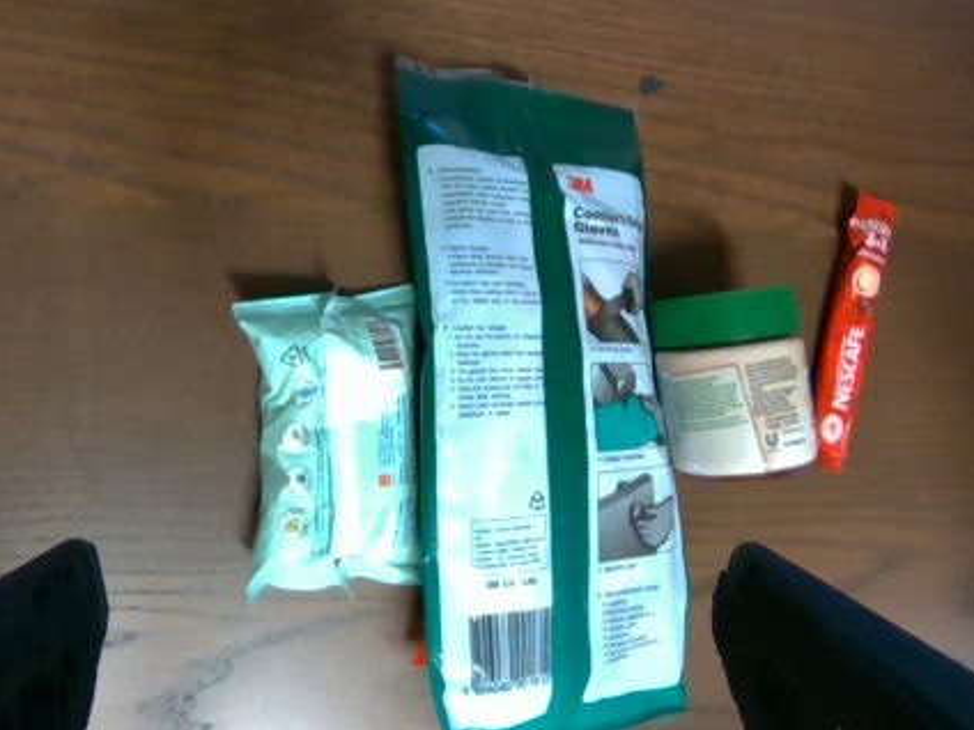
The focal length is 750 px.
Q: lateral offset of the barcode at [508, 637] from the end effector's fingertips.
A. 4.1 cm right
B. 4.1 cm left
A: A
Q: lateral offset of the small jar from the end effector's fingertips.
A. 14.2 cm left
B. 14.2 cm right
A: B
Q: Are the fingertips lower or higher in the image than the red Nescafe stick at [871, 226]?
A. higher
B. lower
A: B
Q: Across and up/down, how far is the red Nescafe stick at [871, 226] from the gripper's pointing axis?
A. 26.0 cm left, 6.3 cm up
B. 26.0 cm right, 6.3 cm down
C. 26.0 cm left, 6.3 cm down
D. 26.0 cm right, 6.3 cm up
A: B
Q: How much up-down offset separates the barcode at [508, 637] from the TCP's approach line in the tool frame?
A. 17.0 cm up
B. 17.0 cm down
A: B
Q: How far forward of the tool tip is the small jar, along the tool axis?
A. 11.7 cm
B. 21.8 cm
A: B
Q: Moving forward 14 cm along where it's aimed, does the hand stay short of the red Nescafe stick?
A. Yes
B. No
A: A
